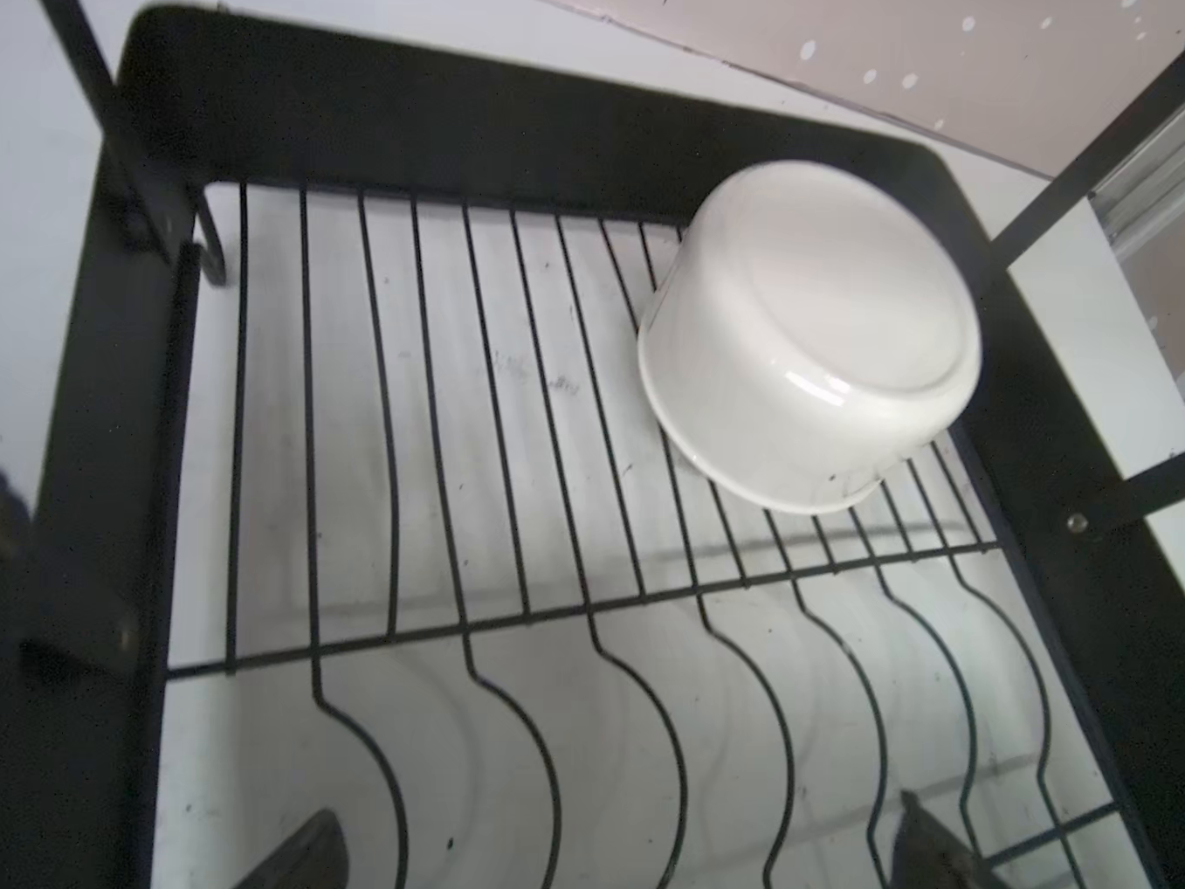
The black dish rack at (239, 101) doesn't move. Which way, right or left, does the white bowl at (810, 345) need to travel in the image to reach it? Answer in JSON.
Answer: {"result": "left"}
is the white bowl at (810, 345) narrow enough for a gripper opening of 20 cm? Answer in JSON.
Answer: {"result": true}
